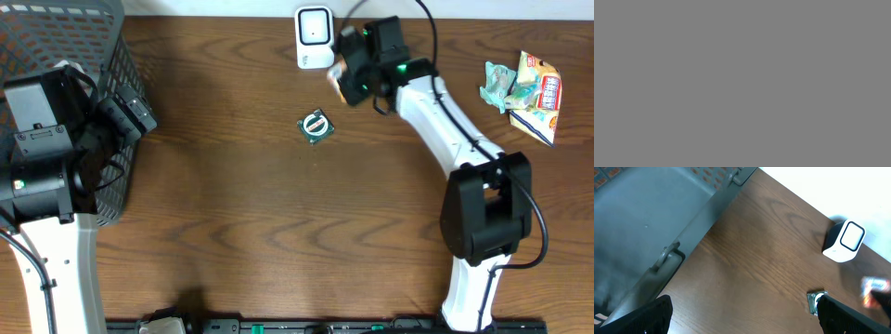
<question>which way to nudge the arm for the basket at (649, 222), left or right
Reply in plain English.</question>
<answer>The basket at (649, 222)? left.</answer>
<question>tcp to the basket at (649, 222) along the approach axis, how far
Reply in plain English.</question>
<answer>That'd be 29.2 centimeters.</answer>
